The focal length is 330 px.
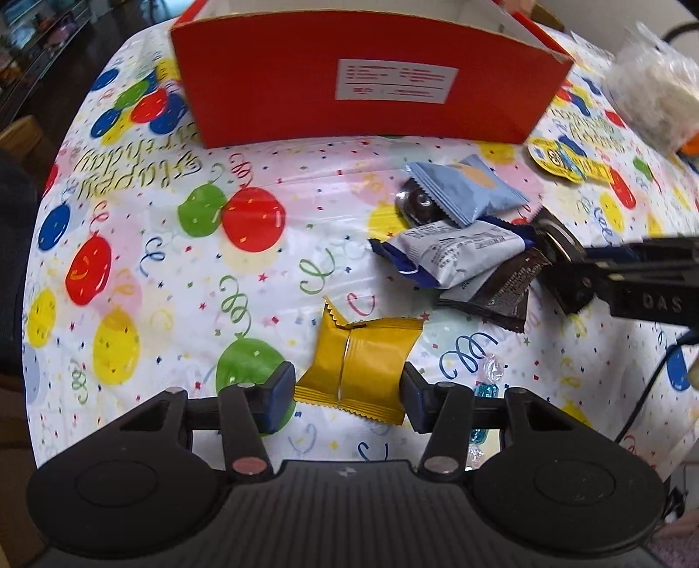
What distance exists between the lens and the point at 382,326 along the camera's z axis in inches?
5.99

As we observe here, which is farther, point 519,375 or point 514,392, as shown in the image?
point 519,375

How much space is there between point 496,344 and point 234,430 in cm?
16.2

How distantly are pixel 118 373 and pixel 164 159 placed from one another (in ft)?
0.534

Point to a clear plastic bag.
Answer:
[655,88]

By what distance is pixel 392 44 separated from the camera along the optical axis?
15.5 cm

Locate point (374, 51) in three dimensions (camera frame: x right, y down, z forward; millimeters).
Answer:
(17, -146, 159)

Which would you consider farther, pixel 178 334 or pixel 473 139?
pixel 473 139

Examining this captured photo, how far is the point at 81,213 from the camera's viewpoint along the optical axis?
0.193 metres

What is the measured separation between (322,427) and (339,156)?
7.11 inches

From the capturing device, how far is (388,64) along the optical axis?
170 millimetres

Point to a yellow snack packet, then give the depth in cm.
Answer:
(358, 372), 14.4 cm

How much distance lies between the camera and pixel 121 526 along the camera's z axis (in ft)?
0.113

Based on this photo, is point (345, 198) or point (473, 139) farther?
point (473, 139)

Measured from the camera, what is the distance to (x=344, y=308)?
183 mm

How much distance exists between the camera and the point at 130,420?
0.072m

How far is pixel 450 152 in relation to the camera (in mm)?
236

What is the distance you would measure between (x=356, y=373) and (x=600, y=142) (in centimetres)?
40.8

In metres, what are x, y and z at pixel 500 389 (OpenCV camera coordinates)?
(0.091, 0.058, 0.173)
